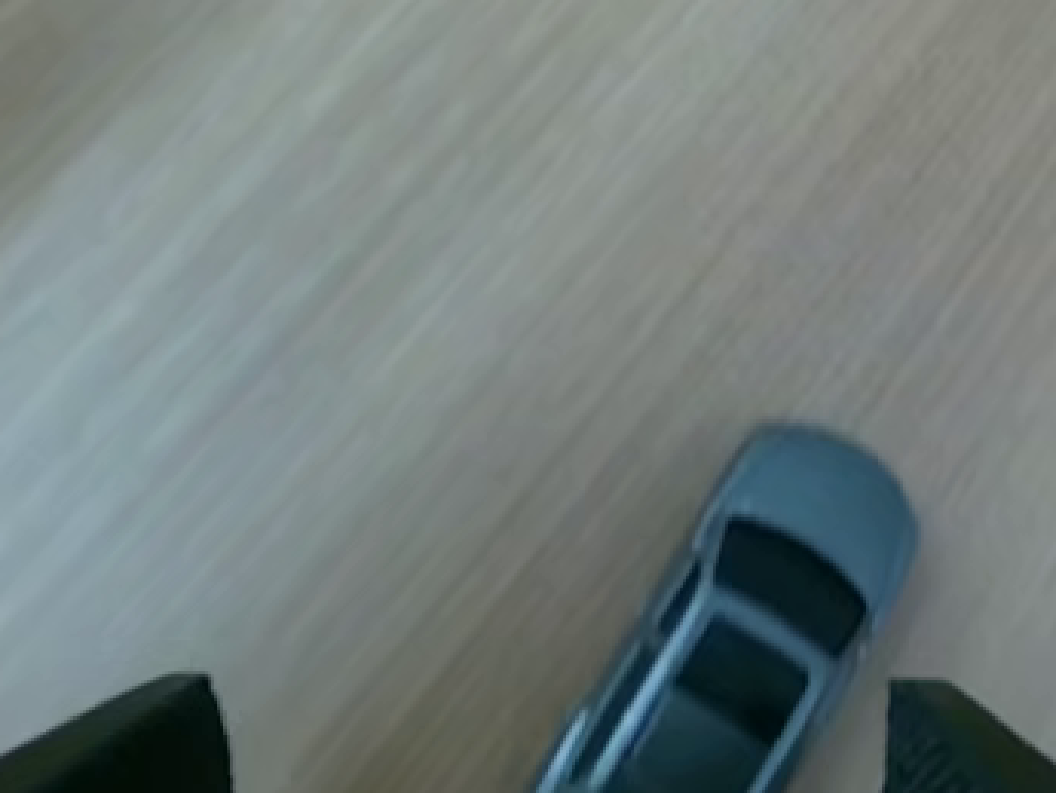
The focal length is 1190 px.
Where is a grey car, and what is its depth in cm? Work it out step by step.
Location: (720, 684)
Opposite edges: (632, 632), (810, 739)
Size in the image = sqrt((810 - 632)**2 + (739 - 632)**2) = 208 px
Physical size ~ 2.4 cm
Distance from the camera = focal length * physical size / size in the image = 1190 * 2.4 / 208 = 13.7 cm
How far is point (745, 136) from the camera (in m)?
0.18
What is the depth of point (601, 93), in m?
0.18
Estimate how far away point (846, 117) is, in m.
0.18
